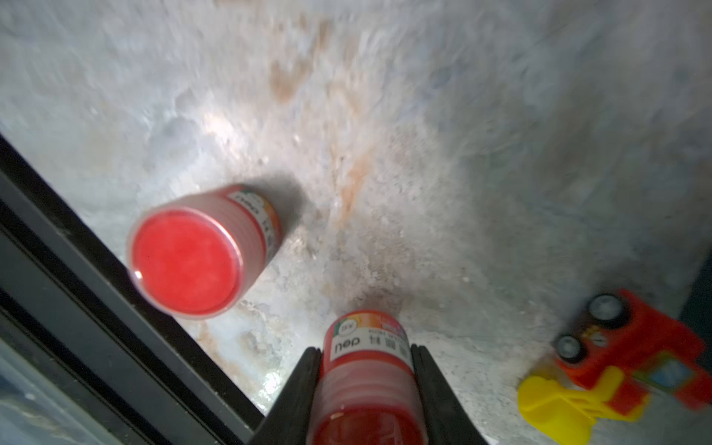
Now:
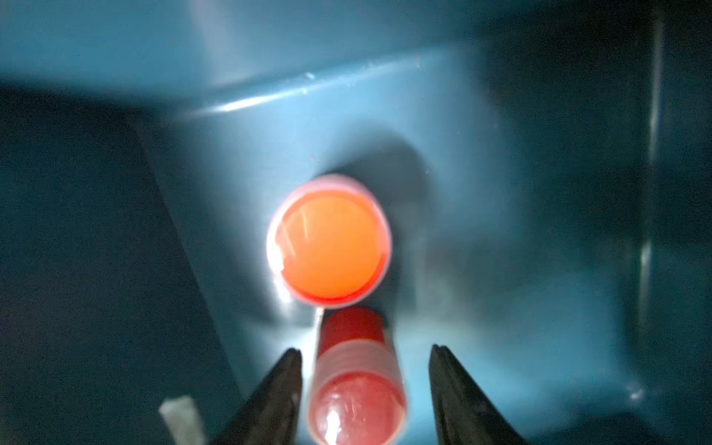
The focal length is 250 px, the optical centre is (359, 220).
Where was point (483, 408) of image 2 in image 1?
on the gripper
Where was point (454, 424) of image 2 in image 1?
on the gripper
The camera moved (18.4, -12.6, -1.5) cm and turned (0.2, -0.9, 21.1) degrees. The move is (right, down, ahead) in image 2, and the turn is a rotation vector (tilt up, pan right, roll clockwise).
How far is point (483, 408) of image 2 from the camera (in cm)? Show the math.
Same point in image 1: it moves with the camera, so can't triangulate
Depth by eye ≈ 6.5 cm
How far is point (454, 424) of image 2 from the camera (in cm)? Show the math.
Same point in image 1: it moves with the camera, so can't triangulate
Depth by eye ≈ 7.9 cm
